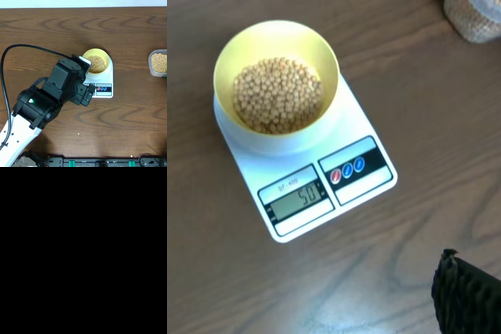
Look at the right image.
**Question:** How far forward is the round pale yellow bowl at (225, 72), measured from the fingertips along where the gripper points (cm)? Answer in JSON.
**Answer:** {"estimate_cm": 24.2}

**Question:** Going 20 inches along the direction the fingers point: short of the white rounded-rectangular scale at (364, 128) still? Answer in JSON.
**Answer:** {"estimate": false}

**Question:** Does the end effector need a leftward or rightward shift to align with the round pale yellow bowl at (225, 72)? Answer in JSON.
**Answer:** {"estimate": "left"}

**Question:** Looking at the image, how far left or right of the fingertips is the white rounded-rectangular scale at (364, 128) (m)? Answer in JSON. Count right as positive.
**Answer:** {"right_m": 0.078}

